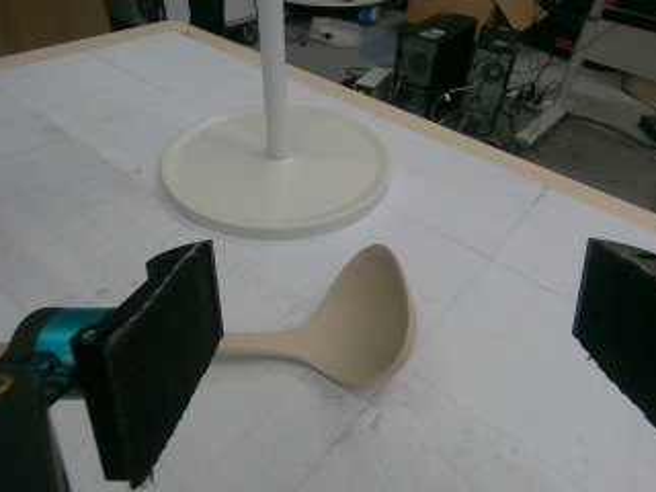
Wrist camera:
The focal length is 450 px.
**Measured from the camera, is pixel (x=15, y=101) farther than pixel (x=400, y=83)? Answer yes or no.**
No.

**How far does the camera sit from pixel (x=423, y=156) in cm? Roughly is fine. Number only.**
45

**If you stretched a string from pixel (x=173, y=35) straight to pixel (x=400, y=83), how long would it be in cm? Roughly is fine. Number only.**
124

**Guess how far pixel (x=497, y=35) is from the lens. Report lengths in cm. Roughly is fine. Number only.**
170

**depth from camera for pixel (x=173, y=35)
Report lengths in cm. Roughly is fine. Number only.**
68

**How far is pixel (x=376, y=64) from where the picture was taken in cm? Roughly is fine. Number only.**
241

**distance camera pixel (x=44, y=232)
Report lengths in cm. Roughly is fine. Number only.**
35

